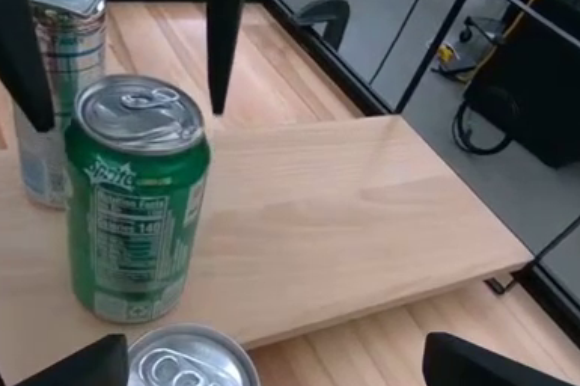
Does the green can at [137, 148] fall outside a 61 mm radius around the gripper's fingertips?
yes
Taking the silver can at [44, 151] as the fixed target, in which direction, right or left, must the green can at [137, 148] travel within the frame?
left
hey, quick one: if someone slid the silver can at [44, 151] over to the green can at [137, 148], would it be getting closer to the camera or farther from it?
closer
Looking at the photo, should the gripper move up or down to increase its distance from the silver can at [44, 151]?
down
